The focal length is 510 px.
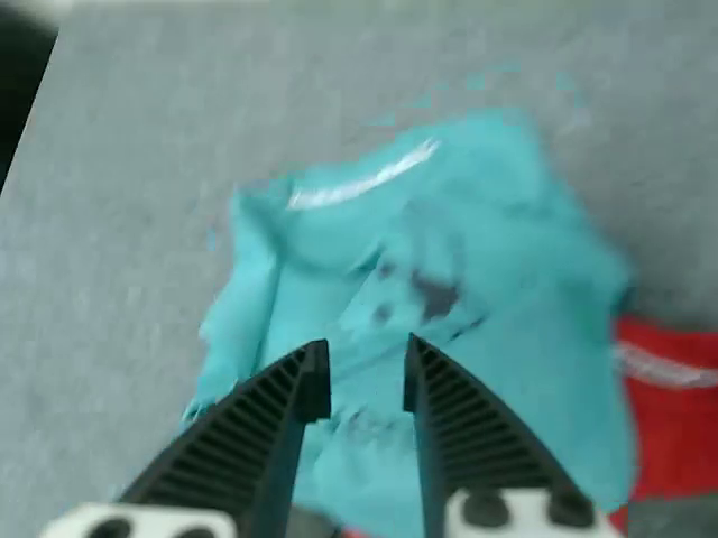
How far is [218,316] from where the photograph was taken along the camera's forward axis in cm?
28.8

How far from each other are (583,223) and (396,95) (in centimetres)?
16.4

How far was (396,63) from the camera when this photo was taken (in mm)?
374

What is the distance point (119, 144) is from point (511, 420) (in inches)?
15.97

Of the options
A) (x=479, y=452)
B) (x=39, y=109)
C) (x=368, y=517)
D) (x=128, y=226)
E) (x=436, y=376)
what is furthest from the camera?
(x=39, y=109)

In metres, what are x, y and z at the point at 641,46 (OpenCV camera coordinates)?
(0.188, -0.149, 0.336)

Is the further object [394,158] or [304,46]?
[304,46]

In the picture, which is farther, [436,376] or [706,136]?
[706,136]

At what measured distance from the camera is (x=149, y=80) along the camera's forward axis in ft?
1.386

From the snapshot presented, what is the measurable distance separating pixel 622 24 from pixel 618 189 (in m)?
0.123

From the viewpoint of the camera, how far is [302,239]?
33.8 cm

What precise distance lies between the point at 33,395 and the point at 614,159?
16.76 inches

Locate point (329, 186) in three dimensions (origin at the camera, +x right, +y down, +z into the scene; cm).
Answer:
(-2.0, -5.8, 35.1)

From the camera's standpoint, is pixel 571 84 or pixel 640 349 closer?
pixel 640 349

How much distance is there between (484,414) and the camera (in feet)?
0.327

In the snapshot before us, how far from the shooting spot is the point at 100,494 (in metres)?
0.330

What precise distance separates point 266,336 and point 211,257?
103mm

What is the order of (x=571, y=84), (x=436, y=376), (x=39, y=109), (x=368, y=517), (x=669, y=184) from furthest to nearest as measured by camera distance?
1. (x=39, y=109)
2. (x=571, y=84)
3. (x=669, y=184)
4. (x=368, y=517)
5. (x=436, y=376)

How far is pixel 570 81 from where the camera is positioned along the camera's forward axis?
1.116 feet

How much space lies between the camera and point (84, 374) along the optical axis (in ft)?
1.173

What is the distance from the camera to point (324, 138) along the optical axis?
370 millimetres

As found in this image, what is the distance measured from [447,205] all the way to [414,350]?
210mm

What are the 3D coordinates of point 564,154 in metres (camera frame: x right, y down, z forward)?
(0.133, -0.075, 0.327)
